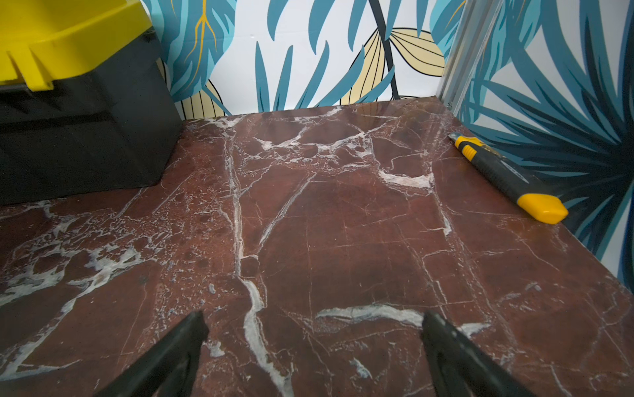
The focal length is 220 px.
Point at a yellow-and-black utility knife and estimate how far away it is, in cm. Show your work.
Location: (518, 184)
Endpoints: (497, 188), (516, 164)
Size in pixels = √((516 - 497)² + (188 - 164)²) = 31 px
Real size ≈ 3.3 cm
Distance = focal length · real size / size in pixels = 220 · 3.3 / 31 = 23.4 cm
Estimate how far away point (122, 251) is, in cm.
22.8
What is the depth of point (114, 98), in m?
0.209
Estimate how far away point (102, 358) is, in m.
0.168
